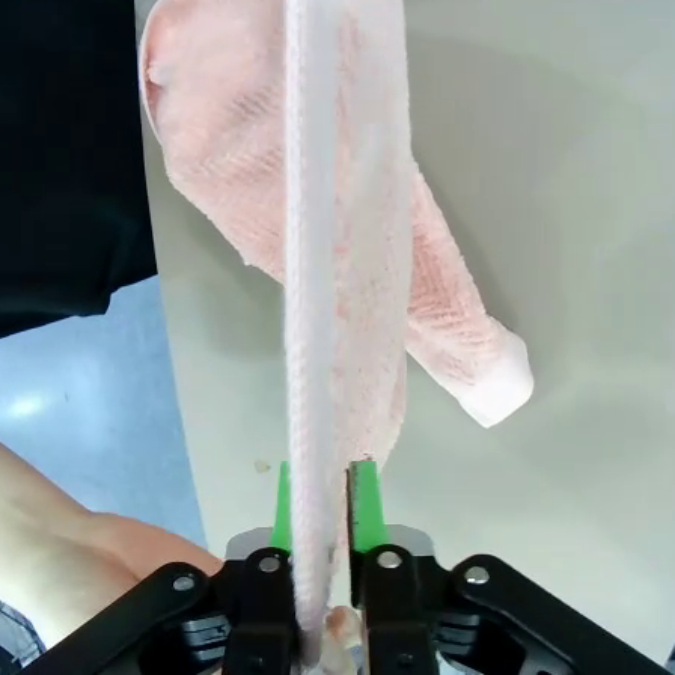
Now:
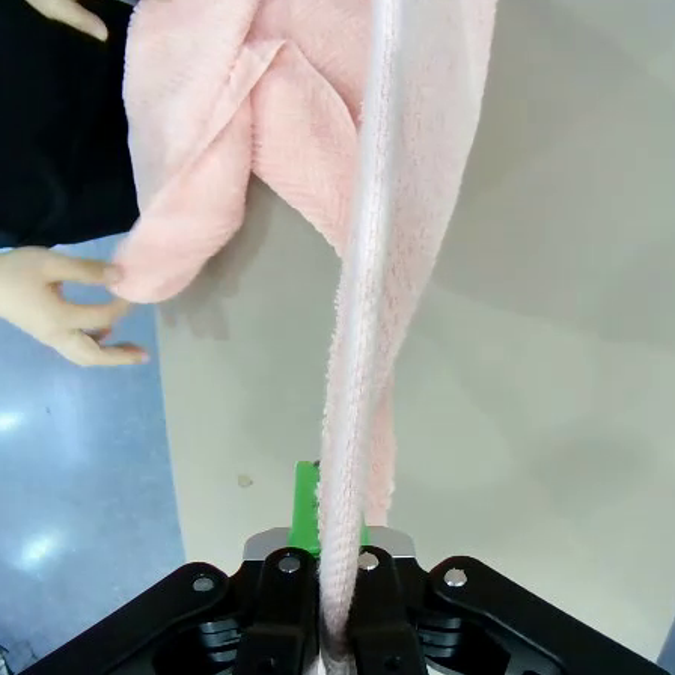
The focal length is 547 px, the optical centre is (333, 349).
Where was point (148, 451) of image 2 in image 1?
[169, 431]
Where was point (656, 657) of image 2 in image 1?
out of view
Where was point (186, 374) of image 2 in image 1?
[198, 362]
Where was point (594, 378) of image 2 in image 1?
[611, 355]
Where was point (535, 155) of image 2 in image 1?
[544, 128]
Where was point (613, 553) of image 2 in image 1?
[634, 530]
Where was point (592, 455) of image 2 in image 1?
[611, 433]
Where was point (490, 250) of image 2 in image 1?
[501, 227]
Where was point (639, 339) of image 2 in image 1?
[656, 314]
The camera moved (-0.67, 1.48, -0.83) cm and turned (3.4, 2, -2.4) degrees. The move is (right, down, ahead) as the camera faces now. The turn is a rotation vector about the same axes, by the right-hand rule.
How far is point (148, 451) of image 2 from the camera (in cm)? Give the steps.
Same point in image 1: (169, 431)
Lens distortion: too large to triangulate
Estimated depth ≈ 181.4 cm
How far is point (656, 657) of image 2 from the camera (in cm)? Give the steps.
Same point in image 1: out of view, so can't triangulate
Estimated depth ≈ 47.8 cm
